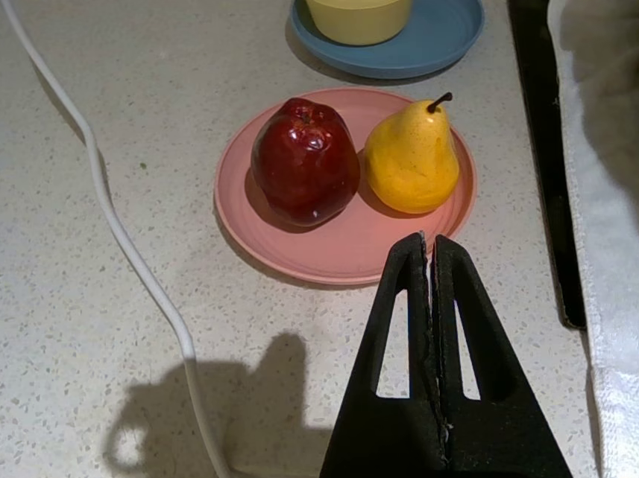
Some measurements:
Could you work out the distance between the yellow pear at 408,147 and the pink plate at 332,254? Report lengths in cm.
9.4cm
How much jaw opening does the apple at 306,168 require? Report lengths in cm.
7.1cm
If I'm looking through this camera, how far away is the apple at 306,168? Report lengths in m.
0.316m
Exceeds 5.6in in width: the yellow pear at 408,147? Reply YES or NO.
NO
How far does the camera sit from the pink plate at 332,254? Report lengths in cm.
35.8cm
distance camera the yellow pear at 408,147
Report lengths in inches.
12.9in
